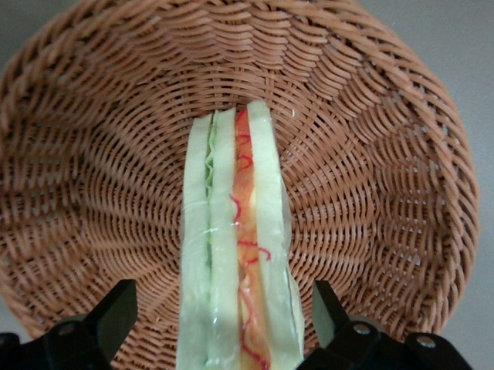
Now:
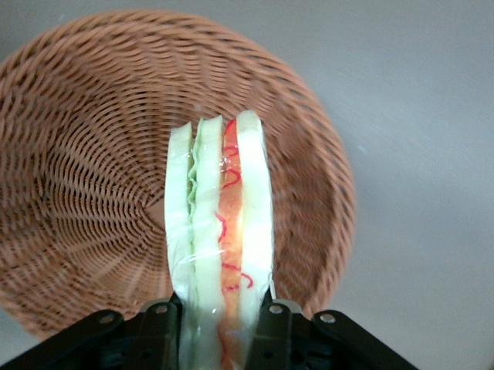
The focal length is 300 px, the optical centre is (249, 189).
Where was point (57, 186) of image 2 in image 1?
[96, 171]
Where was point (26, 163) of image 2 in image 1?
[66, 137]
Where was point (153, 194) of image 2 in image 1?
hidden
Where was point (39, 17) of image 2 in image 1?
out of view
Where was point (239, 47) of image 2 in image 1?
[393, 54]
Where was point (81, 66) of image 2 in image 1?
[167, 33]
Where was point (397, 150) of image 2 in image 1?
out of view
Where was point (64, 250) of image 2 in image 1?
[88, 244]
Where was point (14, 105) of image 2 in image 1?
[70, 65]
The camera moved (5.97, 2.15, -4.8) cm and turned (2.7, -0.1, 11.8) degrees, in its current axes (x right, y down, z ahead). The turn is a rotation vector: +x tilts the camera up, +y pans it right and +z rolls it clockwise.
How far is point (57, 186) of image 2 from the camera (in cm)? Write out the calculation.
Match in image 1: (96, 171)
Lens distortion: small
Without the rotation = (96, 171) rotated by (-2.7, 0.1, -11.8) degrees = (98, 217)
Shift in x = 98 - 57 = 41 px
Pixels from centre = 98 - 249 = -151 px
Depth = (focal length * move right - pixels from centre * move ahead) / shift = (300 * 5.97 - (-151) * (-4.8)) / 41 = (1791 - 724.8) / 41 = 1066.2 / 41 = 26.0 cm
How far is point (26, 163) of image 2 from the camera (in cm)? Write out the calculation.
Match in image 1: (66, 137)
Lens distortion: small
Without the rotation = (66, 137) rotated by (-2.7, 0.1, -11.8) degrees = (62, 190)
Shift in x = 62 - 26 = 36 px
Pixels from centre = 62 - 249 = -187 px
Depth = (focal length * move right - pixels from centre * move ahead) / shift = (300 * 5.97 - (-187) * (-4.8)) / 36 = (1791 - 897.6) / 36 = 893.4 / 36 = 24.8 cm
